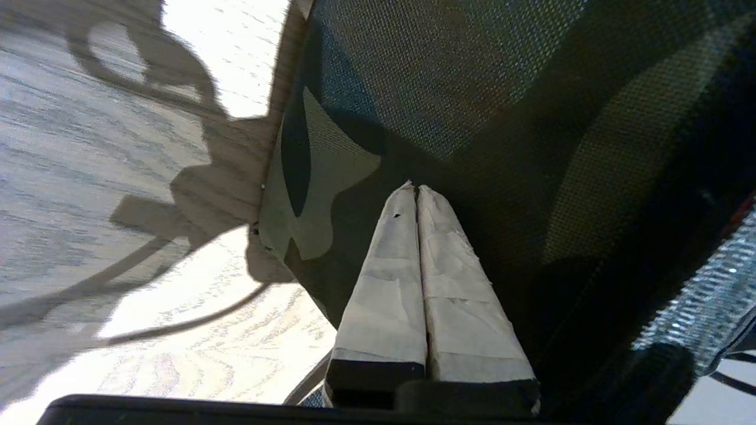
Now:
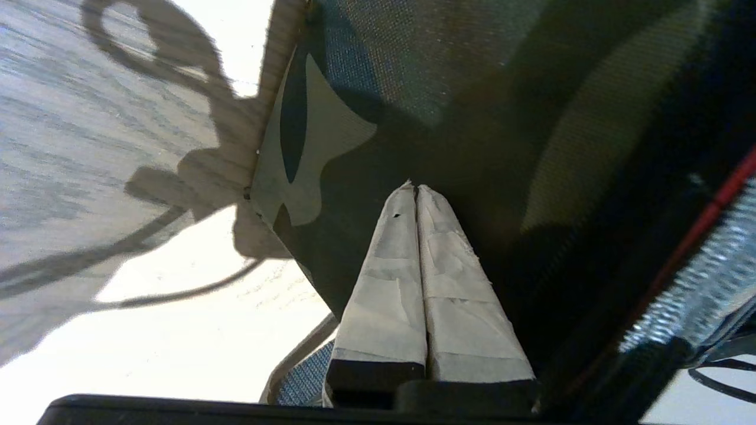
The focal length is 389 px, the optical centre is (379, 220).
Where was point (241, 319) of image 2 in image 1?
[250, 353]
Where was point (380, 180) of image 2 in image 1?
hidden
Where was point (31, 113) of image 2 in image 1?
[39, 163]
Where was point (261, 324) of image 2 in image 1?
[270, 358]
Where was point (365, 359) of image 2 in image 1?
on the gripper
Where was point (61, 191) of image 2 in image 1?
[68, 238]
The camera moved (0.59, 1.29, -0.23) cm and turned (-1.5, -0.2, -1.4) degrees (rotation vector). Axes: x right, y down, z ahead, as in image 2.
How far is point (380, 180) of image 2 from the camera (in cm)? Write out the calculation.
Same point in image 1: hidden, so can't triangulate
Depth ≈ 15.4 cm
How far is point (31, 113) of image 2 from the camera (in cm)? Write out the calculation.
Same point in image 1: (39, 163)
Lens distortion: small
Without the rotation = (39, 163) rotated by (1.5, 0.2, 1.4) degrees = (41, 144)
Shift in y = 144 - 113 = 31 px
Pixels from centre = 144 - 220 = -76 px
Depth = (focal length * move down - pixels from centre * move ahead) / shift = (389 * 1.29 - (-76) * (-0.23)) / 31 = (501.81 - 17.48) / 31 = 484.33 / 31 = 15.6 cm
